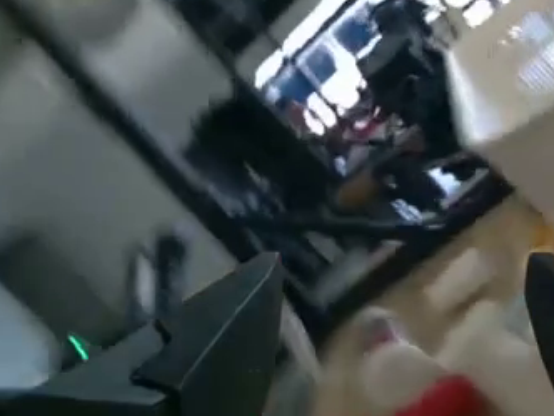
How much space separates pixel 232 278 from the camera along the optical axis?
93 mm

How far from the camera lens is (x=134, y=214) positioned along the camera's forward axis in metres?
3.81

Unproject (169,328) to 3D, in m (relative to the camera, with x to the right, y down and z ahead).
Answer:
(-0.014, 0.016, 0.076)

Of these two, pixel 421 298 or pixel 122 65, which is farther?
pixel 122 65

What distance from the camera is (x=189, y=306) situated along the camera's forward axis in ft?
0.27

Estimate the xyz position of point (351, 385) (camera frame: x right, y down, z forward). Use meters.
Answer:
(0.089, 0.208, 0.640)

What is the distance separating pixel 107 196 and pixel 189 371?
12.807 ft

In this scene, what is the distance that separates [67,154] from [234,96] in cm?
114.5

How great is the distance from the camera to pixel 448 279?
0.65 metres

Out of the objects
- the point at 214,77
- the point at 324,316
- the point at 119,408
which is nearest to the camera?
the point at 119,408

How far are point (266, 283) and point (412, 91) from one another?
509 millimetres

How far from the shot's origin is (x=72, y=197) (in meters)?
3.85

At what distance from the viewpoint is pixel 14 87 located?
3.77m

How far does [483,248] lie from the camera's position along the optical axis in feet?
2.12

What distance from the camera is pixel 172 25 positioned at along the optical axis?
12.140ft

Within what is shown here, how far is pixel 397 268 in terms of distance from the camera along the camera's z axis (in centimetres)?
80.6

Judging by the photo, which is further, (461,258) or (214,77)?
(214,77)

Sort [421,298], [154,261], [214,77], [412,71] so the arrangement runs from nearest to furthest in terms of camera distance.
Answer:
[412,71] → [421,298] → [154,261] → [214,77]

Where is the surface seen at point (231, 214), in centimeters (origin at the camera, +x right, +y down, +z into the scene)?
(-6.4, 0.9, 83.5)

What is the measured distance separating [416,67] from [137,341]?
1.756 feet

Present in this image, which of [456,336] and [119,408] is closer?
[119,408]

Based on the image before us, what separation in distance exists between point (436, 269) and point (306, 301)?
0.728 feet
